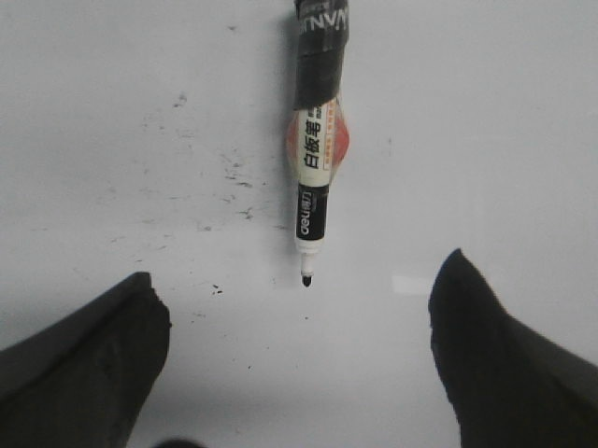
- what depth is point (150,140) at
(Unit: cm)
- 22.0 centimeters.
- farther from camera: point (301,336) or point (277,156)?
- Point (301,336).
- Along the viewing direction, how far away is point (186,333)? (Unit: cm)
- 27.0 centimeters.
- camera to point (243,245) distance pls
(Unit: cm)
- 24.7 centimeters.
